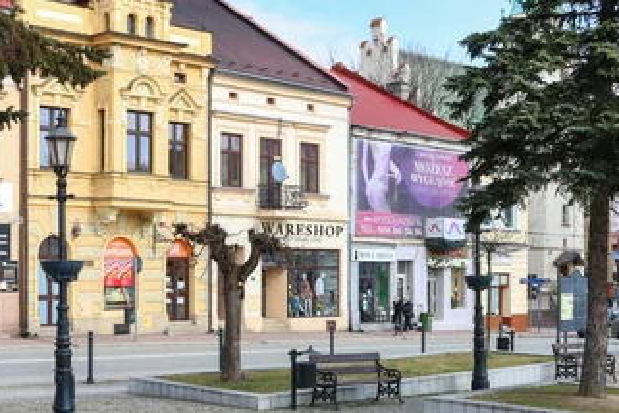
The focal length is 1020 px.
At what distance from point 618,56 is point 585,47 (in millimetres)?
606

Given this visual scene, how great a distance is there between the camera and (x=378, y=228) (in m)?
44.7

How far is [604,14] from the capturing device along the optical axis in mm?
14312

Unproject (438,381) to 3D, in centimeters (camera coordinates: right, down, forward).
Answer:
(240, 324, 1879)

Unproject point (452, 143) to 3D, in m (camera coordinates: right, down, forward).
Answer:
(6.63, -2.91, 47.50)

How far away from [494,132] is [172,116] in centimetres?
2553

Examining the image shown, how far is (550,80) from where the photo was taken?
1417cm

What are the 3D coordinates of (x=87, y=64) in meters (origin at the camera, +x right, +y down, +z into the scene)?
(-2.04, -1.30, 9.75)

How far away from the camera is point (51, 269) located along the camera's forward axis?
13455 mm

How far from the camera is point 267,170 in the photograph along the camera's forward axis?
41.1m

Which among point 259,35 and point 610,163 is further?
point 259,35

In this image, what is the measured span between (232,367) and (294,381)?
2471 mm

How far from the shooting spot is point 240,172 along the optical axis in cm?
4043

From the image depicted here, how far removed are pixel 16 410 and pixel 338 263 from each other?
1089 inches

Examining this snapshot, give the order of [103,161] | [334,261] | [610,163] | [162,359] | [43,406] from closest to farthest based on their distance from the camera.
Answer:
[610,163], [43,406], [162,359], [103,161], [334,261]

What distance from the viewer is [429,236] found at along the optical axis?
4641cm

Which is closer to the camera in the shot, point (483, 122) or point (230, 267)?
point (483, 122)

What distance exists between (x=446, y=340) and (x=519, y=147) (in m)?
23.9

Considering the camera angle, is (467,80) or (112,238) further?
(112,238)

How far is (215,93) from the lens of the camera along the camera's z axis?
39.5m

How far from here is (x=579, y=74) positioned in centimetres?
1411

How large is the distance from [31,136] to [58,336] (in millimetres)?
22291

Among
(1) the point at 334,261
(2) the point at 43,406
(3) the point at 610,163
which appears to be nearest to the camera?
(3) the point at 610,163
